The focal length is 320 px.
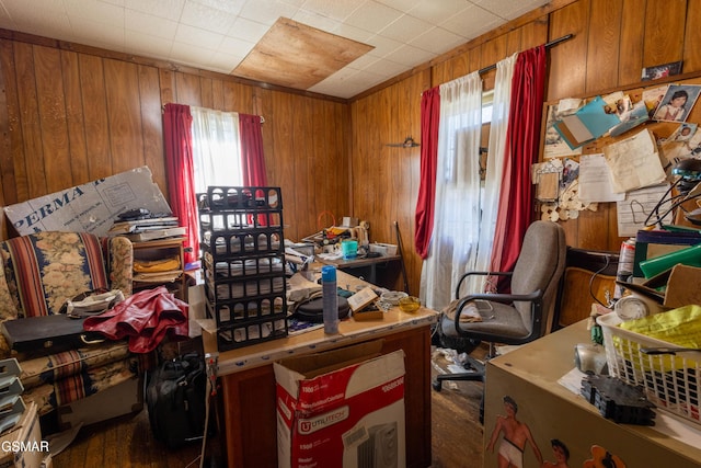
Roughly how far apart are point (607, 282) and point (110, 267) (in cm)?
334

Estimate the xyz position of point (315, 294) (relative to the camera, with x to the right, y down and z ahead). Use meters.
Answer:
(-0.16, 0.28, 1.46)

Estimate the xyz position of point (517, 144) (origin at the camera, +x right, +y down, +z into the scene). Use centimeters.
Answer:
(122, -65, 231)

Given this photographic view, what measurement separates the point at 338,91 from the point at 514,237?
2642 mm

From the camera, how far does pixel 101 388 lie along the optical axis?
1.68 meters

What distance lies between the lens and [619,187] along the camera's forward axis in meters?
1.84

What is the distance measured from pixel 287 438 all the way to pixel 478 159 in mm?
2402

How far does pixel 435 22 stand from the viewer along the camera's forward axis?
92.4 inches

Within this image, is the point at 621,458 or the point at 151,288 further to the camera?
the point at 151,288

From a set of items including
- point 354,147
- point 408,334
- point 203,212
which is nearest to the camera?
point 203,212

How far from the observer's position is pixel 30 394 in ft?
4.96

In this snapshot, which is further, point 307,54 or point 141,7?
point 307,54

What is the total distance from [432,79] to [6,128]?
11.5 feet

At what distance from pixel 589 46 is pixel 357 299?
213 centimetres

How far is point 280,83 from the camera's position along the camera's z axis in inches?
138

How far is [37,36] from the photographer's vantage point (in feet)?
8.04

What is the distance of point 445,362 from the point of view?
2.43 m

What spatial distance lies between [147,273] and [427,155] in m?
2.64

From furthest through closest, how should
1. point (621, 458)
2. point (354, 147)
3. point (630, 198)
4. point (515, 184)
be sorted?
point (354, 147) → point (515, 184) → point (630, 198) → point (621, 458)

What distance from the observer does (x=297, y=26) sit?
235 centimetres

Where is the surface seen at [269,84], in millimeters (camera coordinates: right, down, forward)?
(-892, -1651, 3512)

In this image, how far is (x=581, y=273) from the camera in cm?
203

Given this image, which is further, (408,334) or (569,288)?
(569,288)
